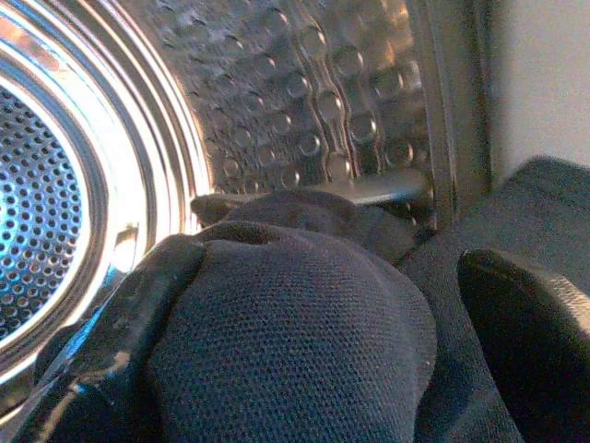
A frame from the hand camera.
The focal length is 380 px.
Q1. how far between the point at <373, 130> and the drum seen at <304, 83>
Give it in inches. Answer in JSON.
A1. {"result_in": 4}

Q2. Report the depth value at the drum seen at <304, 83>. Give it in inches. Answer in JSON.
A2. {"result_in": 14}

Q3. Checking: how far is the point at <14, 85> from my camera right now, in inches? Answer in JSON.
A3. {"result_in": 16}

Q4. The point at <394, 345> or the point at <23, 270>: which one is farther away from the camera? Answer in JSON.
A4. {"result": "point at <23, 270>"}

